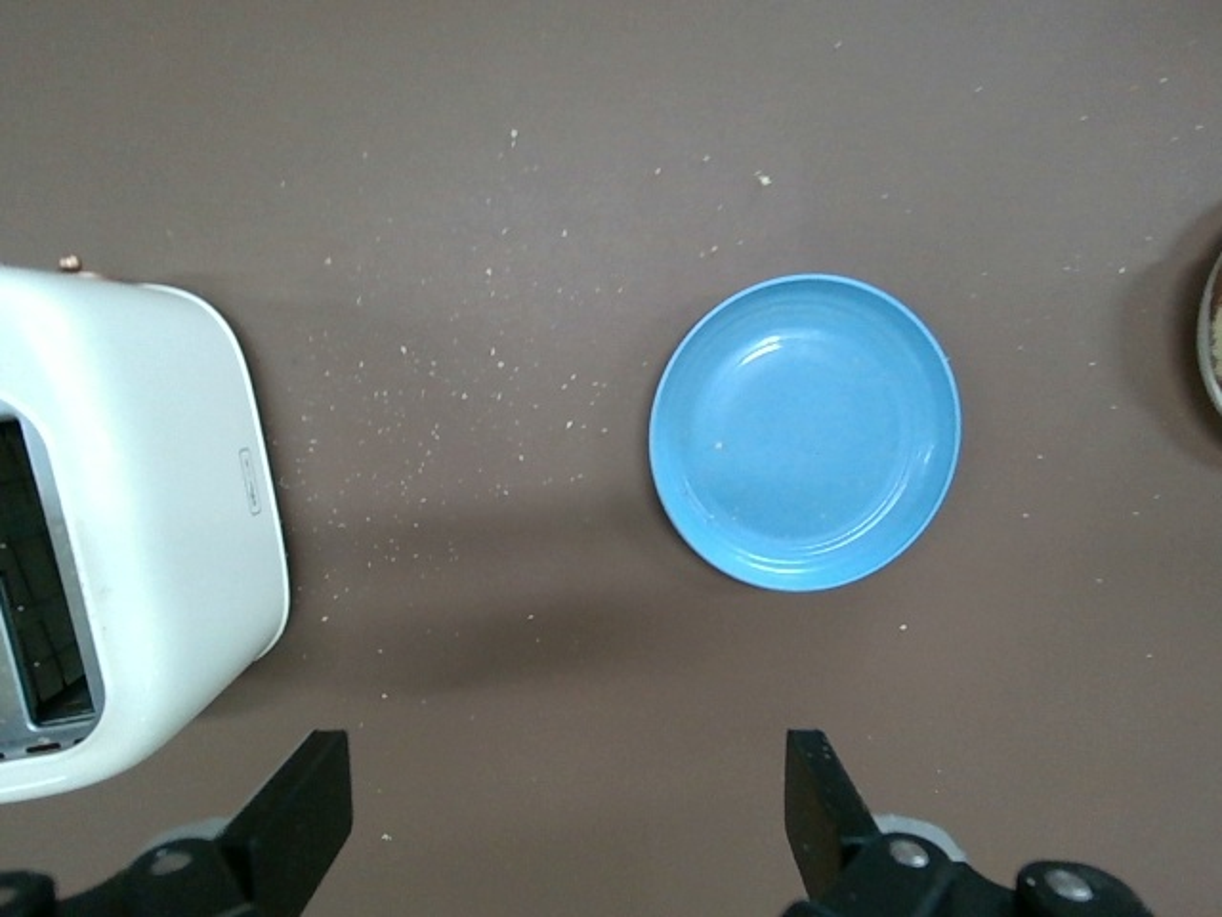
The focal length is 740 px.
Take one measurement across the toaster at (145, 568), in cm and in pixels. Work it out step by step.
Actual span ≈ 22.2 cm
Edges: (145, 285), (145, 757)
Span in pixels = 757 − 285 = 472 px
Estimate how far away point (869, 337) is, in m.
0.466
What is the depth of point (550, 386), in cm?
46.3
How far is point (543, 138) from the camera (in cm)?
44.0
